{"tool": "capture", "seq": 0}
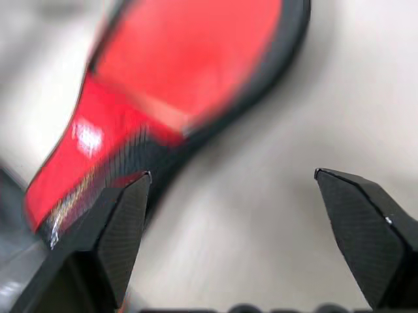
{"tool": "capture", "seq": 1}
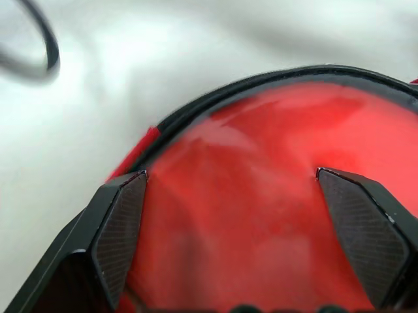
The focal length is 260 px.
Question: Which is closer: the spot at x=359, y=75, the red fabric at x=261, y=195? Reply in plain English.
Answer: The nearer one is the red fabric at x=261, y=195.

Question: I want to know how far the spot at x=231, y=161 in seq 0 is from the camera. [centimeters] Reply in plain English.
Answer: It's about 15.1 centimeters away.

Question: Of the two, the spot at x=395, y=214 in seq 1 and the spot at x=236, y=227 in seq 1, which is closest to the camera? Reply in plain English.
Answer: The spot at x=395, y=214 in seq 1 sits closer.

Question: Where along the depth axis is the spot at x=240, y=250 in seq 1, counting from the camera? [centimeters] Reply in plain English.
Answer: About 9.0 centimeters.

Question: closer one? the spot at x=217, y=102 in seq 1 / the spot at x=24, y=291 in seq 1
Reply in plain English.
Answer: The spot at x=24, y=291 in seq 1, by the look of it.

